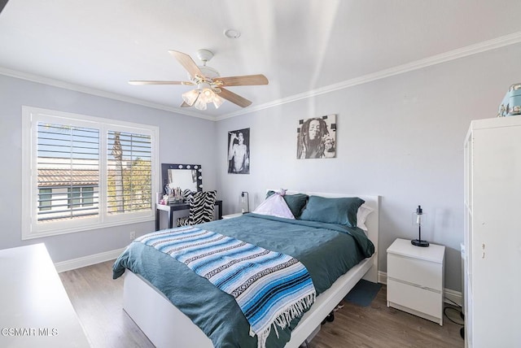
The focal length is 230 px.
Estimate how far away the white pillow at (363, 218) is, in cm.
282.9
